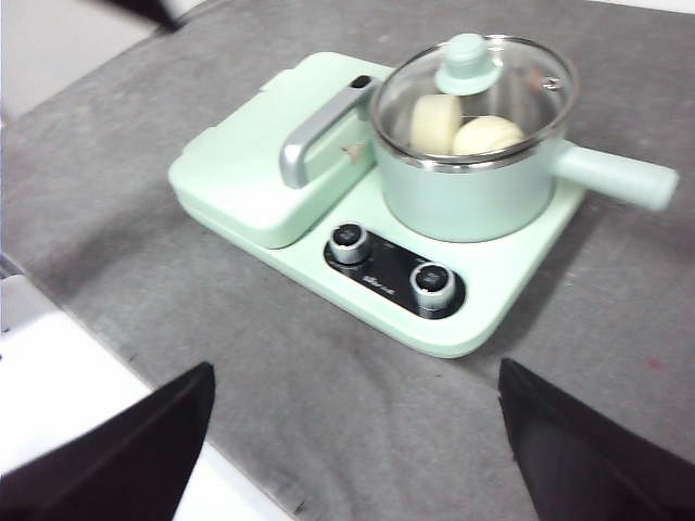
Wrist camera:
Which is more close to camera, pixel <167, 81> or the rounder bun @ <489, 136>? the rounder bun @ <489, 136>
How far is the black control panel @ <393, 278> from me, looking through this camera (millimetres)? 401mm
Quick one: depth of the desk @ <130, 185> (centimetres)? 63.5cm
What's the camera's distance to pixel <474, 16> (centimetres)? 76.4cm
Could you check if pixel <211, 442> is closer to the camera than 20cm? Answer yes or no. no
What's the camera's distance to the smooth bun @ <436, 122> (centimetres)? 41.5cm
